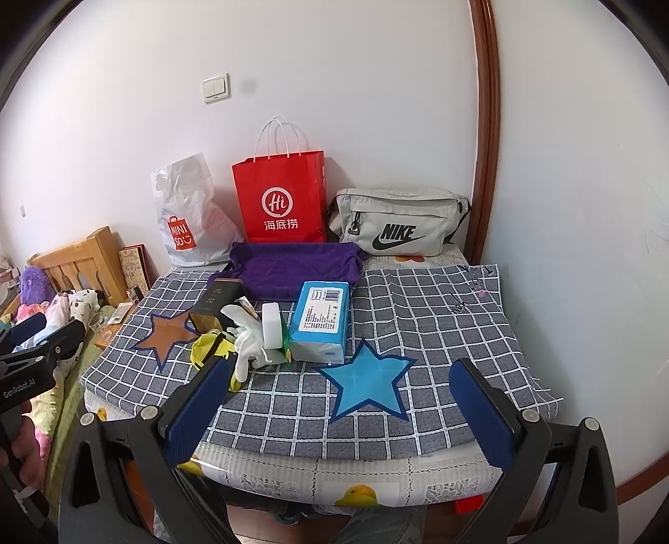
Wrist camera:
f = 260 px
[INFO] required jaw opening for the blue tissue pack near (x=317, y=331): 9.5 cm
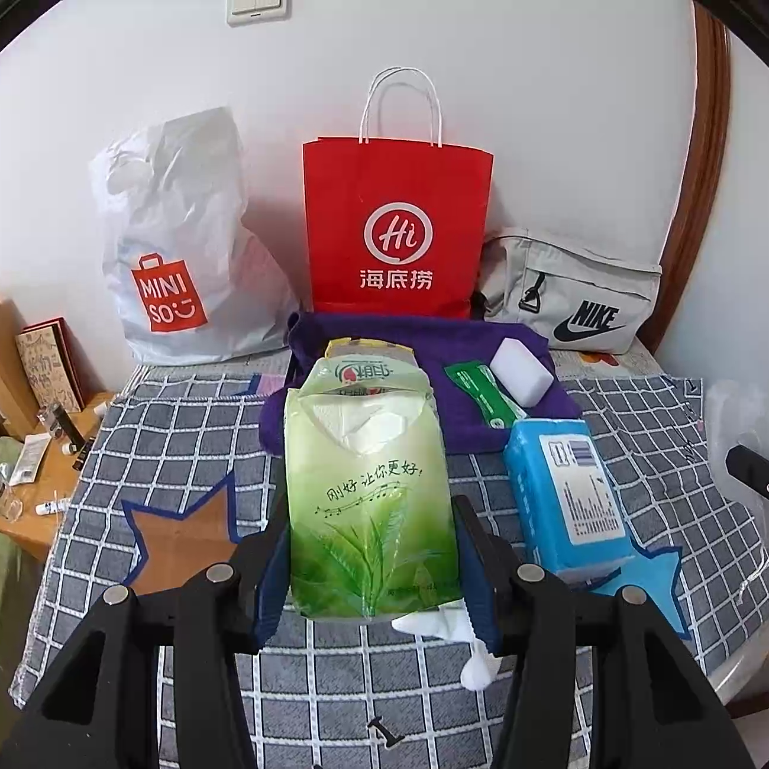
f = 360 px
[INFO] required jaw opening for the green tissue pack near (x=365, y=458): 4.9 cm
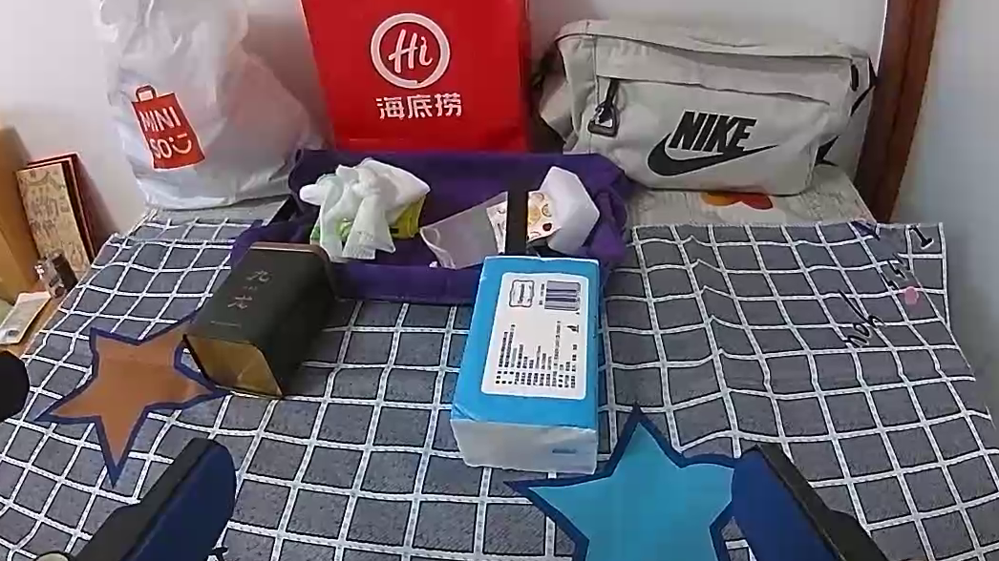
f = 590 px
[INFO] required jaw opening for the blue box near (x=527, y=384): 8.8 cm
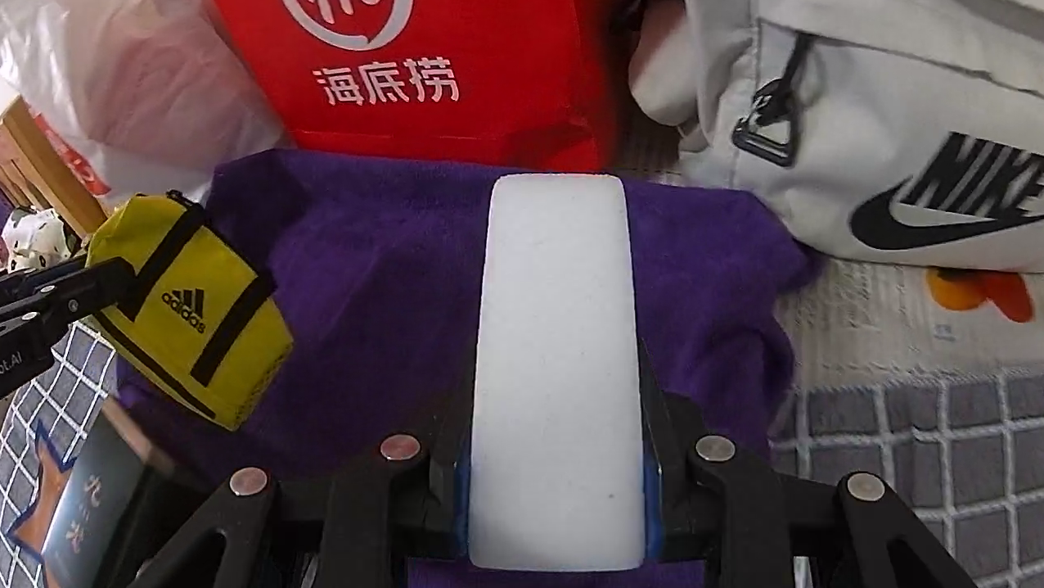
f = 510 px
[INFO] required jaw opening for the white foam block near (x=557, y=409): 3.0 cm
